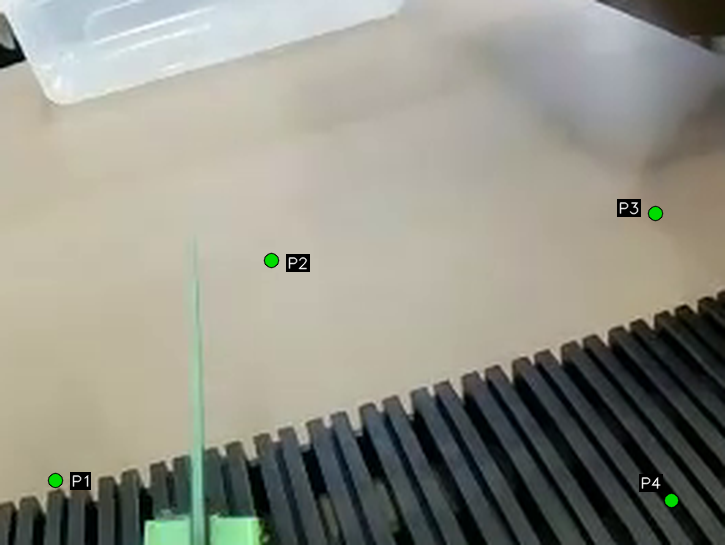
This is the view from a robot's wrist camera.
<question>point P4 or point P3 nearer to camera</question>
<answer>Point P4.</answer>
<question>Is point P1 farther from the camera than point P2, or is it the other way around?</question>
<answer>Point P2.</answer>
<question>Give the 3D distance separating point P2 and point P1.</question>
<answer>15.0 centimetres.</answer>
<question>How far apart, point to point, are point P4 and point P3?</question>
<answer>18.5 centimetres.</answer>
